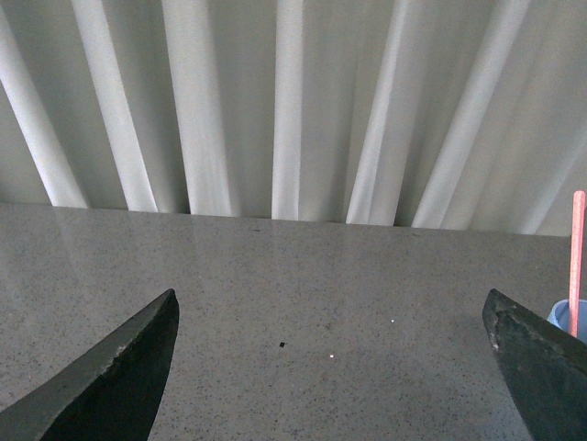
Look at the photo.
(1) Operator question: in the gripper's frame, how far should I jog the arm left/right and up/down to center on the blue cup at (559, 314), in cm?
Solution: You'd move 25.5cm right and 18.5cm down.
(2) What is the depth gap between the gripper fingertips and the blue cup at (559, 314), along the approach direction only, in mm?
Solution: 188mm or so.
